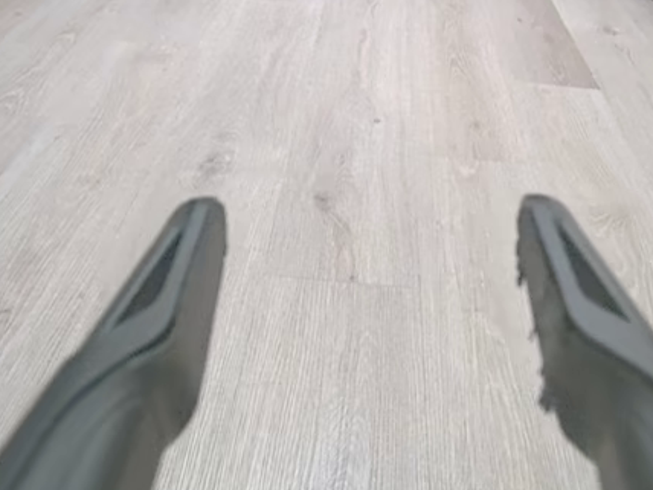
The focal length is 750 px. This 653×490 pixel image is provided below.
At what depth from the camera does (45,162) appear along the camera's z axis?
1066 mm

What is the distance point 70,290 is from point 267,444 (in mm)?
304

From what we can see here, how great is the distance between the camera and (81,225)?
3.166 ft

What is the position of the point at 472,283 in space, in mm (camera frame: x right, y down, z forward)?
(175, 45, 907)

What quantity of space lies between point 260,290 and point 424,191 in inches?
11.95

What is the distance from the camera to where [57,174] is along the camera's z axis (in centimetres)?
104.3

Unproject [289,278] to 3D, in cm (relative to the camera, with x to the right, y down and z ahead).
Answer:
(-4.4, 3.7, 90.1)

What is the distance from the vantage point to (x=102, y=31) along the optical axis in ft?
4.706

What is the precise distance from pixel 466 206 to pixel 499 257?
0.109 metres

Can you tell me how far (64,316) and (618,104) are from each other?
1.002 meters

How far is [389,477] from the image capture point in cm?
70.1

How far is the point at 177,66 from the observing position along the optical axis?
4.374ft

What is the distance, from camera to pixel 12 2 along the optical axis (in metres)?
1.522

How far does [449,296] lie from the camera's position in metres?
0.887

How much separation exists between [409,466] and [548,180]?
0.550 metres

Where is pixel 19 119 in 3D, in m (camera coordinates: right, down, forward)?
(-0.467, -0.193, 1.158)

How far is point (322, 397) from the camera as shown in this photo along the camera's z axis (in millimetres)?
766

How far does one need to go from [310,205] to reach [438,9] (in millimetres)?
830
